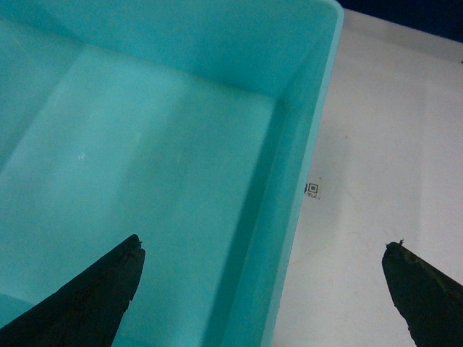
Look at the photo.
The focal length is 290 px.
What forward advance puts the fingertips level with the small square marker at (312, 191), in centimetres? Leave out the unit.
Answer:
13.9
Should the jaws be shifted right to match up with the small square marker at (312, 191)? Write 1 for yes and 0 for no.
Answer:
1
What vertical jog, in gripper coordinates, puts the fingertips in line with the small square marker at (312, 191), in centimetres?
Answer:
down: 6.5
